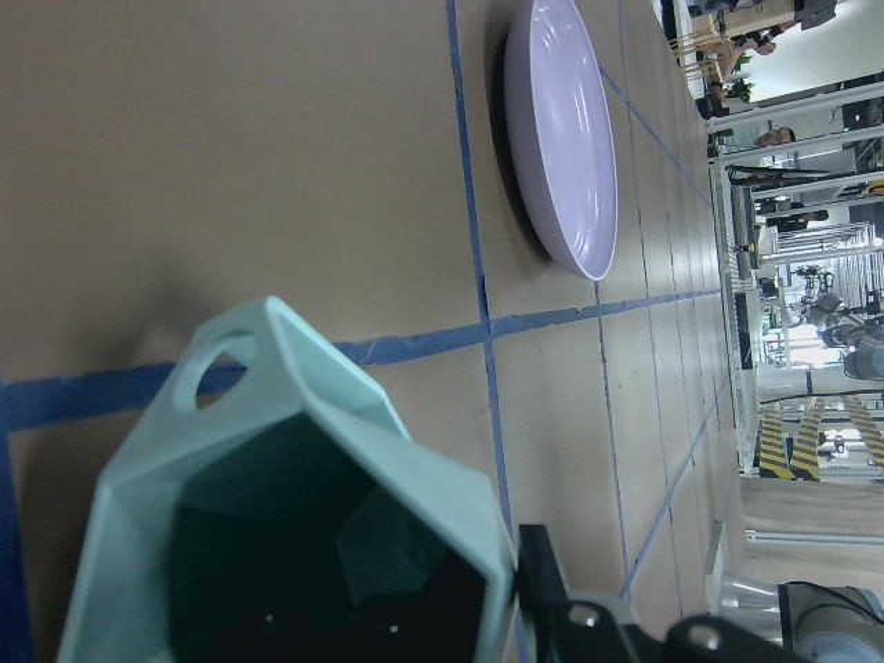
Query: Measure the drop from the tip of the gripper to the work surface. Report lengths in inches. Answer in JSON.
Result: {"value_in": 2.7}
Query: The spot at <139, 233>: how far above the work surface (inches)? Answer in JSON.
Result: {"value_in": 0.0}
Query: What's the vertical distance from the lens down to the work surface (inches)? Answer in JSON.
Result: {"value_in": 5.4}
